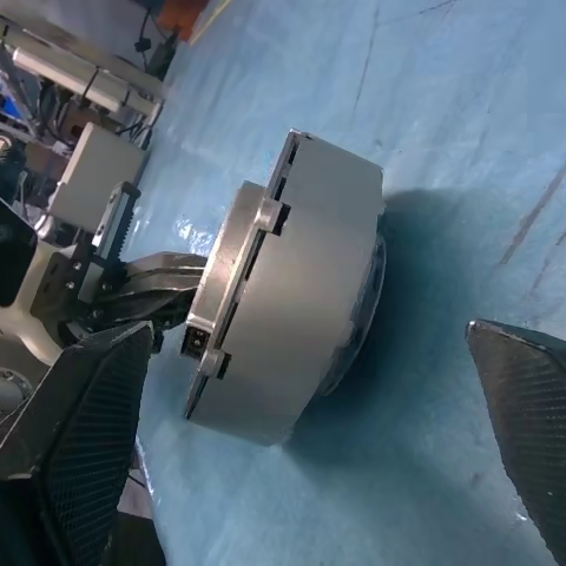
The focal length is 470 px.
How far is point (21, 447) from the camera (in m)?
0.061
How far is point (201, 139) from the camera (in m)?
0.518
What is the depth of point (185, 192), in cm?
48.5
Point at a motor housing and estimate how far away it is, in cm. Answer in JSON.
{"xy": [323, 283], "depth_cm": 11.7}
